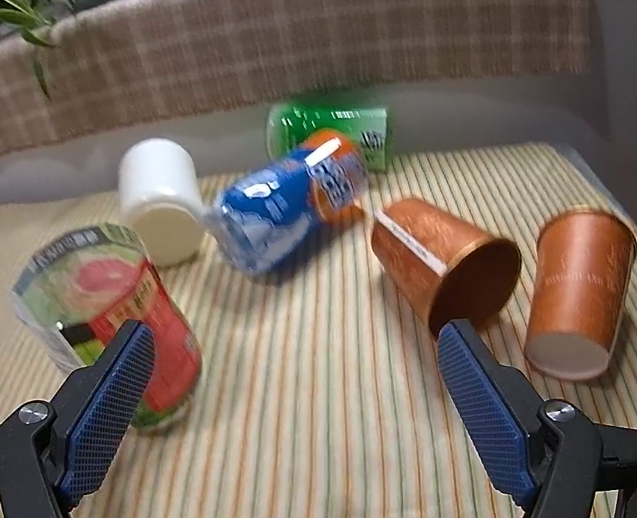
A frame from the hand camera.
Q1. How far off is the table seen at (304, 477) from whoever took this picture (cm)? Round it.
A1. 20 cm.

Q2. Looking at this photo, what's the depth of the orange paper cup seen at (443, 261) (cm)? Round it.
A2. 22 cm.

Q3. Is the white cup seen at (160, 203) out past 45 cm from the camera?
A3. No.

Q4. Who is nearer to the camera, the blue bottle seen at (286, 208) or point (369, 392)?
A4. Point (369, 392).

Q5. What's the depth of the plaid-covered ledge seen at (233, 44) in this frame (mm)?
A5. 368 mm.

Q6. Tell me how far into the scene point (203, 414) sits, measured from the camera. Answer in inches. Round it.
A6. 9 in.

